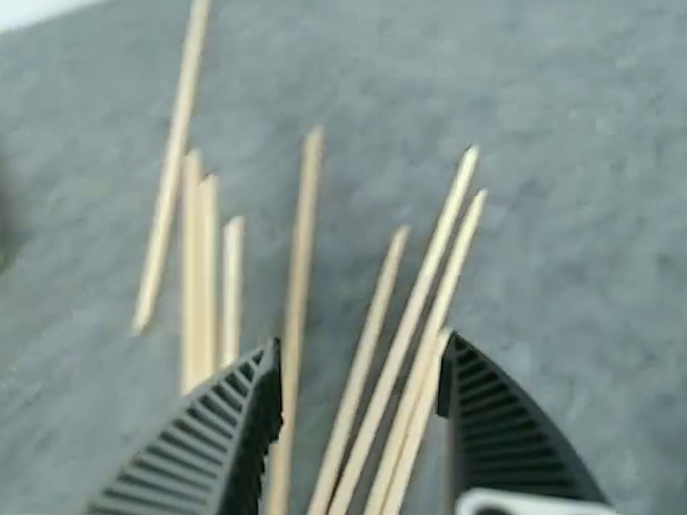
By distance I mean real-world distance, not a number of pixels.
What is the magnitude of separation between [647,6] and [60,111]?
256 millimetres

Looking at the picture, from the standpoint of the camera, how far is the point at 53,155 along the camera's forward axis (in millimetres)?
210

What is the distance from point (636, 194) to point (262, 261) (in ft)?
0.488

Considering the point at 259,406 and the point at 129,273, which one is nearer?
the point at 259,406

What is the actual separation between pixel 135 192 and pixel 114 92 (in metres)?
0.045

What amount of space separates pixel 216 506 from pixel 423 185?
0.523 ft

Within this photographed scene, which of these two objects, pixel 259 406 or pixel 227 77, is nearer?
pixel 259 406

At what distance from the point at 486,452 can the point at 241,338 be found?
0.119m

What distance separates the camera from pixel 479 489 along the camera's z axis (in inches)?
3.22

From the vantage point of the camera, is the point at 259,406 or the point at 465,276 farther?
the point at 465,276

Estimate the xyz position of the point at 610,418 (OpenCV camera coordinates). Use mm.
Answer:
(93, 56, 201)

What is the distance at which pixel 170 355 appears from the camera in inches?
7.50

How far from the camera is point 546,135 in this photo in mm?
229

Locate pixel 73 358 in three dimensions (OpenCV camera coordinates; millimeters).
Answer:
(-91, 34, 189)

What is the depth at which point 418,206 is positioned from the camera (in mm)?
215

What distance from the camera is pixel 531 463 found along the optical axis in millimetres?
88

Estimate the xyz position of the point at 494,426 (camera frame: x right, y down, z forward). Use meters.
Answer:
(0.026, 0.029, 0.097)

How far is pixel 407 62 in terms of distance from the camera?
0.232 meters

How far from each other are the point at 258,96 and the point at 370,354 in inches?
4.37

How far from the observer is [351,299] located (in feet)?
0.665

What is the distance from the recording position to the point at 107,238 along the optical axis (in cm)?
20.2
